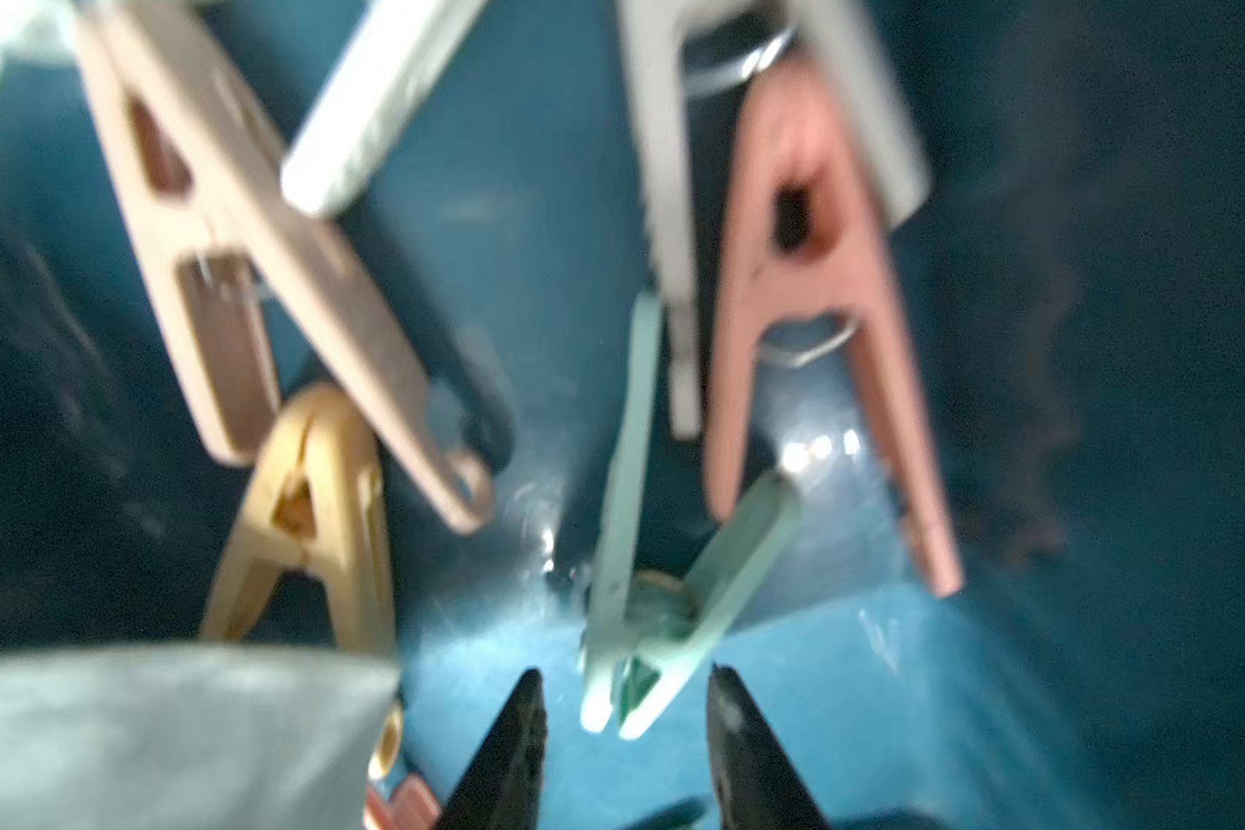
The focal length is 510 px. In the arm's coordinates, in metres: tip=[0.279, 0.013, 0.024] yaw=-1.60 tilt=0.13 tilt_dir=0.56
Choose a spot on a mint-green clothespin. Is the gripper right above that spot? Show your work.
Mint-green clothespin: pixel (674, 622)
Going straight down, the gripper lands at: (617, 699)
Error right in the picture: about 0.010 m
Error up in the picture: about 0.012 m
Picture right, in the arm's axes = (cos(yaw), sin(yaw)) = (cos(-1.60), sin(-1.60)) = (-0.029, -1.000)
Picture up, in the arm's axes = (-sin(yaw), cos(yaw)) = (1.000, -0.029)
Move = error right * picture right + error up * picture up = 0.010 * (-0.029, -1.000) + 0.012 * (1.000, -0.029) = (0.012, -0.010) m
New position = tip + move = (0.279, 0.013) + (0.012, -0.010) = (0.291, 0.003) m
Length of the move = sqrt(0.012^2 + (-0.010)^2) = 0.016 m
Lined up (within 0.02 m)? 0.016 < 0.02, so yes
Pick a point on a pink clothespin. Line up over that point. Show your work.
Pink clothespin: pixel (796, 144)
Going straight down, the gripper lands at: (617, 699)
Error right in the picture: about 0.021 m
Error up in the picture: about 0.088 m
Picture right, in the arm's axes = (cos(yaw), sin(yaw)) = (cos(-1.60), sin(-1.60)) = (-0.029, -1.000)
Picture up, in the arm's axes = (-sin(yaw), cos(yaw)) = (1.000, -0.029)
Move = error right * picture right + error up * picture up = 0.021 * (-0.029, -1.000) + 0.088 * (1.000, -0.029) = (0.087, -0.024) m
New position = tip + move = (0.279, 0.013) + (0.087, -0.024) = (0.366, -0.011) m
Length of the move = sqrt(0.087^2 + (-0.024)^2) = 0.090 m
Lined up already (within 0.02 m)? 0.090 >= 0.02, so no
